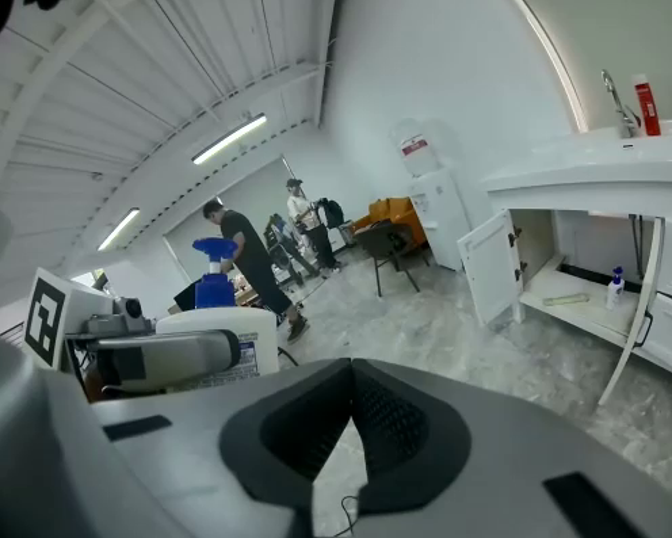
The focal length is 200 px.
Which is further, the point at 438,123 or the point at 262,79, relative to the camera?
the point at 262,79

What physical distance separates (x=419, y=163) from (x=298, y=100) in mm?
2768

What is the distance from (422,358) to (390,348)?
0.254m

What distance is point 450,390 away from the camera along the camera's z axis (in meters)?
0.065

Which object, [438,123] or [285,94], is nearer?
[438,123]

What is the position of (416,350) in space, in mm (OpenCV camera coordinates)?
(493, 514, 1181)

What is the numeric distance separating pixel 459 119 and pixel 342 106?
2.057 meters

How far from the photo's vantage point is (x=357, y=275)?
2.753 meters

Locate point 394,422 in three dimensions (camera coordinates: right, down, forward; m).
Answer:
(0.022, 0.062, 0.070)

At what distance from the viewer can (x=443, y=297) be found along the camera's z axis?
57.05 inches

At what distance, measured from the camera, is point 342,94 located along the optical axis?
2230 millimetres

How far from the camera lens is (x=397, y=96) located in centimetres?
143.4

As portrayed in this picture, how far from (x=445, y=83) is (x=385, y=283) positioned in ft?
6.125

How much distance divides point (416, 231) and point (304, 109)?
10.324 ft

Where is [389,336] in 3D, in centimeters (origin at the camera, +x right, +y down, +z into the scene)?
(38.3, 49.8, 143.2)

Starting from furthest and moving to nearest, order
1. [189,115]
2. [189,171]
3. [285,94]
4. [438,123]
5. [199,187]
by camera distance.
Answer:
[199,187]
[189,171]
[285,94]
[189,115]
[438,123]

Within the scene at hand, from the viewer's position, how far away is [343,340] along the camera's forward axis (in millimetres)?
1693

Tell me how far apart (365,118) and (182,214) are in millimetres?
4210

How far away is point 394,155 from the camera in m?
2.033

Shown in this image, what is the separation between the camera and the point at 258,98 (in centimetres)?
213.7

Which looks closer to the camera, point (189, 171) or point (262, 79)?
point (262, 79)

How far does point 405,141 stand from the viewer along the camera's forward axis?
1395 millimetres

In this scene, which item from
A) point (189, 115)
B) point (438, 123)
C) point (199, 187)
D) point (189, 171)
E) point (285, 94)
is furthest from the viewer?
point (199, 187)
